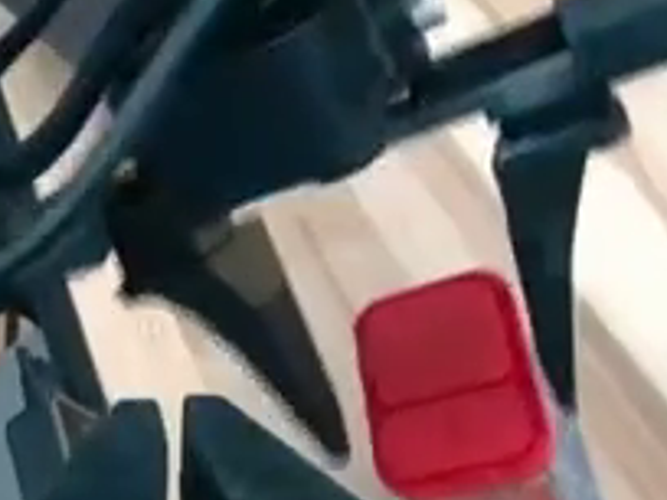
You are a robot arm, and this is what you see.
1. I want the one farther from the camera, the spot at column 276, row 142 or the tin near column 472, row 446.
the tin near column 472, row 446
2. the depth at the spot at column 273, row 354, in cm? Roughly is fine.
29 cm
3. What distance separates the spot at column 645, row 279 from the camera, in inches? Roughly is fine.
16 in
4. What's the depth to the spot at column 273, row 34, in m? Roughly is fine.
0.21 m
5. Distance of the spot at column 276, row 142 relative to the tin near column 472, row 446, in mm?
124 mm
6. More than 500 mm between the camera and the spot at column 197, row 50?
no
